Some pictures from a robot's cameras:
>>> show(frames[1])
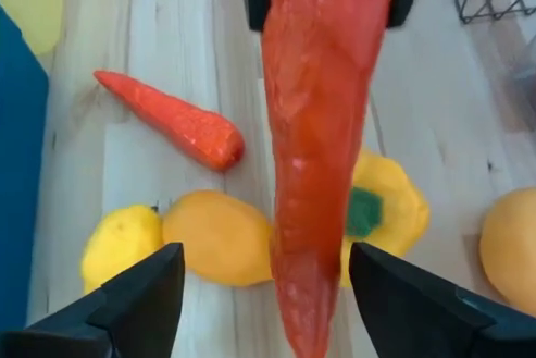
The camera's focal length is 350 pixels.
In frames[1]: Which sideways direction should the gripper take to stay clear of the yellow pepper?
Right.
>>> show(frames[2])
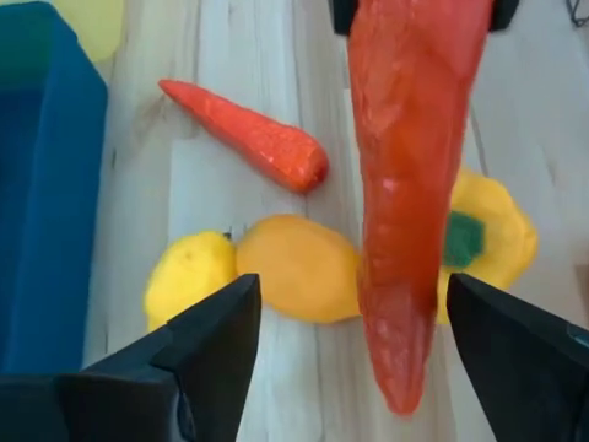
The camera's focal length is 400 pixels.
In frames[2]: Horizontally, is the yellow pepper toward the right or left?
Left.
